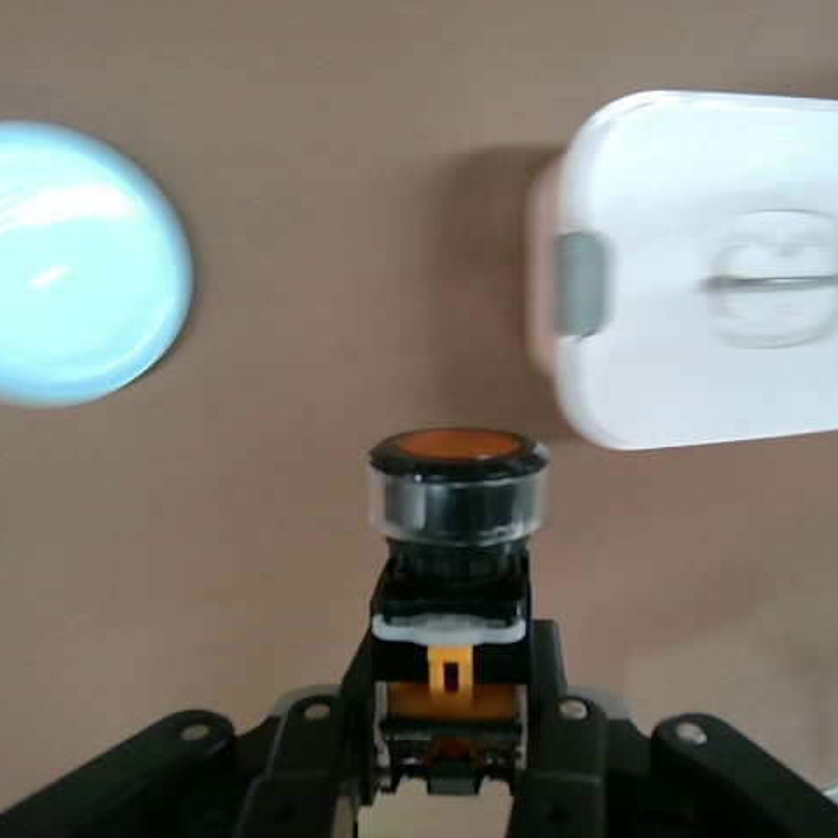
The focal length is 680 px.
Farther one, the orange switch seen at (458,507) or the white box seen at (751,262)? The white box, by depth.
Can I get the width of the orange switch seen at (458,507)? My estimate is 3.3 cm.
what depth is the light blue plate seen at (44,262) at The camera is 47.8 cm from the light blue plate seen at (44,262).
